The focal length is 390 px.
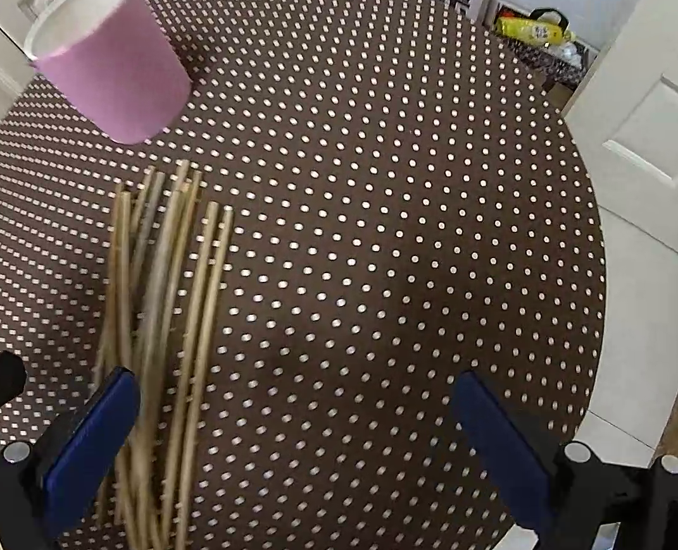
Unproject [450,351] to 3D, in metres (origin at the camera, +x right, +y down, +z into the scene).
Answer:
(0.067, 0.046, 0.223)

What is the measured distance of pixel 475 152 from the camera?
243 mm

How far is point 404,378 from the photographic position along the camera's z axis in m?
0.221

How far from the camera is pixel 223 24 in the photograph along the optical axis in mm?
278

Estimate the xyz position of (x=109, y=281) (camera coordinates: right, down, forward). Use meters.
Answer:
(-0.154, 0.005, 0.231)

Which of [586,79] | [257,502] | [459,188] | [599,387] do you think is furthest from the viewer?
[599,387]

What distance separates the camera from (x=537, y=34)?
28.04 inches

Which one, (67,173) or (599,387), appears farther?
(599,387)

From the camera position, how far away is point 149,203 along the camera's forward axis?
24.5cm

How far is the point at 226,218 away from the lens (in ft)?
0.784

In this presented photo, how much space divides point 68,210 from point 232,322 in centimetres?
16.8

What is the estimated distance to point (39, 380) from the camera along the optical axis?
0.729 feet

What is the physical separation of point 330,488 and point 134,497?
13.6 centimetres

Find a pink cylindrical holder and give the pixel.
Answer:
[114, 65]

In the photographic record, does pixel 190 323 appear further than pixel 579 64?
No

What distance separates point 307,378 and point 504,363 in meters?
0.120

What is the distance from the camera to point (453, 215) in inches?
9.23

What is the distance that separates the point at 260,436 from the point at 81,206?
0.704 feet
